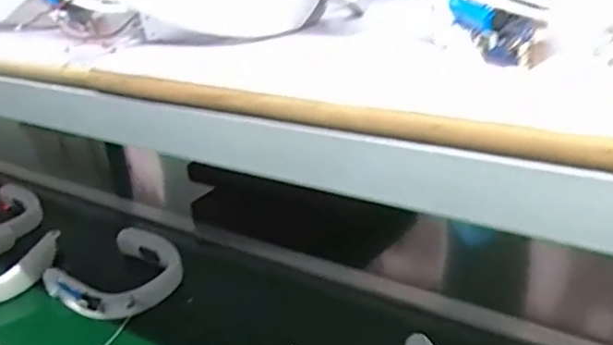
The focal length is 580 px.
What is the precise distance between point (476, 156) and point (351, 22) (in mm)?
440

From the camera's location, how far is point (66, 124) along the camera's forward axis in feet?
1.750

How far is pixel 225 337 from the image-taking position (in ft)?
4.477

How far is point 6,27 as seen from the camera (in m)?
0.730

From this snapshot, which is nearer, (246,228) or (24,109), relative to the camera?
(24,109)

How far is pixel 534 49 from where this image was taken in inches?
14.54

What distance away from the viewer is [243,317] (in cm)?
136.5

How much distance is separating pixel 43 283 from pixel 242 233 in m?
0.404

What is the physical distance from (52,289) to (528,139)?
3.073ft

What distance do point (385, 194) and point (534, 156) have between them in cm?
9.8

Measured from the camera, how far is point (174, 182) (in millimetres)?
1381

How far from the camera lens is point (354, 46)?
2.010ft

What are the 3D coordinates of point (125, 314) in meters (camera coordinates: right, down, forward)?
(-0.296, 0.231, 0.952)

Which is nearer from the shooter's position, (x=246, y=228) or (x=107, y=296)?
(x=107, y=296)

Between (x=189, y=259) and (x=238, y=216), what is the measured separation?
172 millimetres

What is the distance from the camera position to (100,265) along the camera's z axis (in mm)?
1965

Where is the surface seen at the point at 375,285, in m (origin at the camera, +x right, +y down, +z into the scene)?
(0.115, 0.189, 0.965)

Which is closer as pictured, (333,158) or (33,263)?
(333,158)

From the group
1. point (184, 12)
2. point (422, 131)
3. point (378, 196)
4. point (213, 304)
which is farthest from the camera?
point (213, 304)

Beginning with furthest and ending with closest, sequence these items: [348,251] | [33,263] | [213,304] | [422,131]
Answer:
[213,304] → [348,251] → [33,263] → [422,131]

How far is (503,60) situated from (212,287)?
111.0 cm

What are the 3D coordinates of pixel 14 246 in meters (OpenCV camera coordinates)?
(-0.569, 0.145, 1.150)

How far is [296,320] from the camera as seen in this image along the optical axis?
4.510 feet
